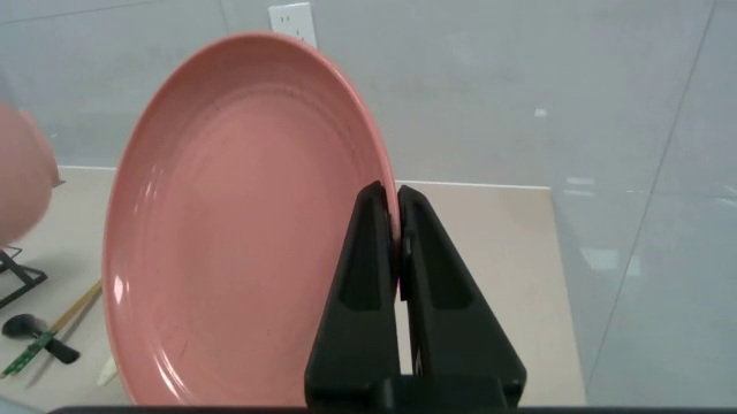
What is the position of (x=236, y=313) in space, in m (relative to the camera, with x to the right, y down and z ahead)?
(-0.062, 0.051, 0.180)

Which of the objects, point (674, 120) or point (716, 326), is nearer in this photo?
point (674, 120)

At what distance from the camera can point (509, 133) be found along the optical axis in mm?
632

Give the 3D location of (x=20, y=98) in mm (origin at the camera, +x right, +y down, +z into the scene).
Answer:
(-929, -290, 1001)

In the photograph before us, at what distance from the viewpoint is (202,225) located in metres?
0.193

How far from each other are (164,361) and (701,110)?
0.699 meters

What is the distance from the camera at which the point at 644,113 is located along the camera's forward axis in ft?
1.806

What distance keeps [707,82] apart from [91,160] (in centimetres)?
134.8

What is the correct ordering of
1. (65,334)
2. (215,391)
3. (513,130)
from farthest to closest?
(513,130) → (65,334) → (215,391)

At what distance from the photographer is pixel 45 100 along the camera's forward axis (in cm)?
97.5

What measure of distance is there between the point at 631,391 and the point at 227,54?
106.7 centimetres

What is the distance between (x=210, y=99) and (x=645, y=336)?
0.908 metres

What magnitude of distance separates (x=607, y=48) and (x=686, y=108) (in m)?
0.143

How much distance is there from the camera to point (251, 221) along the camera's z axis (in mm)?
178

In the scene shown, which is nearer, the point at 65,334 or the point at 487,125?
the point at 65,334

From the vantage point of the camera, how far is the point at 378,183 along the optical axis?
0.123 m

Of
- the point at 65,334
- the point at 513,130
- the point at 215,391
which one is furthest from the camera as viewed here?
the point at 513,130

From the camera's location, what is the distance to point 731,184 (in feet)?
1.844

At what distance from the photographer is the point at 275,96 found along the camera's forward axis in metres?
0.167

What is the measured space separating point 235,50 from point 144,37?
2.574 feet

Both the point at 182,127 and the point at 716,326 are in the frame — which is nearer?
the point at 182,127

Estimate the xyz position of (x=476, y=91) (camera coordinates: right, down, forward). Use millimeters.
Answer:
(178, -188, 614)

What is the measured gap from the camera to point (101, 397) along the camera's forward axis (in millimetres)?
410
